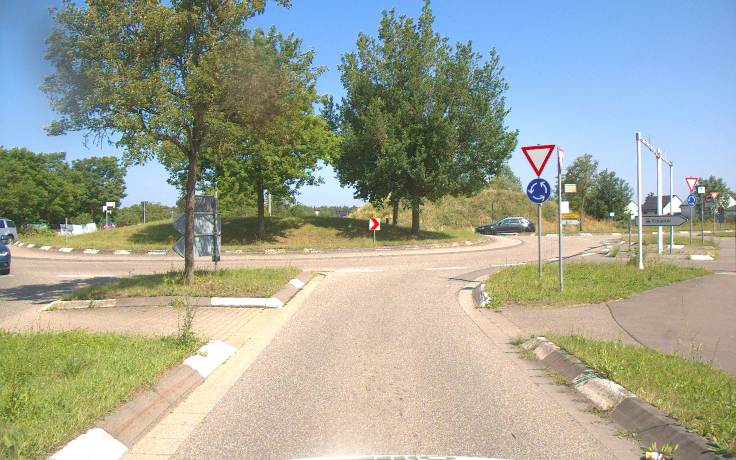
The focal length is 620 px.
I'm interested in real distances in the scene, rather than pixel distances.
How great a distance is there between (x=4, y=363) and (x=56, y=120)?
6719 mm

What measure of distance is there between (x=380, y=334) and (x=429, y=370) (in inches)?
86.4

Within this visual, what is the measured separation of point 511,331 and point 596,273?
8.17 meters

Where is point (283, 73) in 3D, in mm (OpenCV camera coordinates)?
(-1703, -2753, 11688)

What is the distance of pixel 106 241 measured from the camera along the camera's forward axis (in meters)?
28.8

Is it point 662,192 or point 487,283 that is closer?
point 487,283

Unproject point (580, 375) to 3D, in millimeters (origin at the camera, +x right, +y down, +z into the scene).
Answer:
(2078, 1435, 6231)

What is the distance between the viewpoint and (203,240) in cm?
1521

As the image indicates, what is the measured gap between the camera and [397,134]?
29869 millimetres

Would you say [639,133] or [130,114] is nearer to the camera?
[130,114]

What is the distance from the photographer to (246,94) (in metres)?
10.8

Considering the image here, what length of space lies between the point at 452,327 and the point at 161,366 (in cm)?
489

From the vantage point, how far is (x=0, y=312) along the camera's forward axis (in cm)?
1090

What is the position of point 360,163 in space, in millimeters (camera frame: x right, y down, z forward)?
(-619, -2849, 29468)

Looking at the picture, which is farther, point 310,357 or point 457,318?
point 457,318

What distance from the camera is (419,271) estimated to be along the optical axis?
18183 millimetres

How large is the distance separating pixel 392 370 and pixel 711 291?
33.6 feet

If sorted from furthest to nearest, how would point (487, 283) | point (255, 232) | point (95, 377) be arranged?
1. point (255, 232)
2. point (487, 283)
3. point (95, 377)

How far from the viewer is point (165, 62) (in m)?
10.1

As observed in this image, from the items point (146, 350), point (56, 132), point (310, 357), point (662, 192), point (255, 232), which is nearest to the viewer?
point (146, 350)

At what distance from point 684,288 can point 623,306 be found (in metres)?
3.52

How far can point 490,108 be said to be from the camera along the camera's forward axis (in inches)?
1139

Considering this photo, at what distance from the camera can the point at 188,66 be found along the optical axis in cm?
1096
